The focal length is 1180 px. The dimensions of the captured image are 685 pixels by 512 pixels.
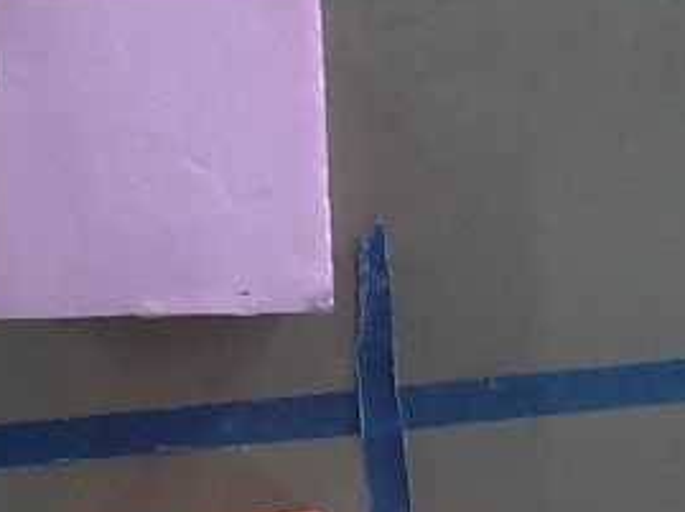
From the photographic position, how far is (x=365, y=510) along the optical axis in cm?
27.3

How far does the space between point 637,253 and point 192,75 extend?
0.123 meters

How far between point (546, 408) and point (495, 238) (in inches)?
1.57

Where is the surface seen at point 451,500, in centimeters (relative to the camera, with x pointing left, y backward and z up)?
(-2.4, -27.5, -5.4)

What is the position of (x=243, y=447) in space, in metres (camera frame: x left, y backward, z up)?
(0.022, -0.269, -0.042)

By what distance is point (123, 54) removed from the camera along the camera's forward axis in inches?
8.07

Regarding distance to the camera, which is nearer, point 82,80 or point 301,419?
point 82,80

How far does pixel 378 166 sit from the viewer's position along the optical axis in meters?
0.272

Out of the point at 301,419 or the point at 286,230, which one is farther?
the point at 301,419

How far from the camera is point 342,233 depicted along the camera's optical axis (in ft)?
0.890

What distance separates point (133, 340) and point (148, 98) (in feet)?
0.250

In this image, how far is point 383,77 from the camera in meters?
0.272

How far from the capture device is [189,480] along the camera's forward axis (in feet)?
0.876

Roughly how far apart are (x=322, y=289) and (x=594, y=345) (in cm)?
9.2

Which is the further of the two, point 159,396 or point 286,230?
point 159,396

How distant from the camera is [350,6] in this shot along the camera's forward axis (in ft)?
0.887

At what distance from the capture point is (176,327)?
266 millimetres

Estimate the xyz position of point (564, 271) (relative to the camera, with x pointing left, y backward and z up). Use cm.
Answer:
(-5.0, -27.8, -0.3)

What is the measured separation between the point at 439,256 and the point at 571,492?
0.198 feet

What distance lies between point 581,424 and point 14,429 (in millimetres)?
127

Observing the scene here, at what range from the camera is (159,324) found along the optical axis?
0.265 m
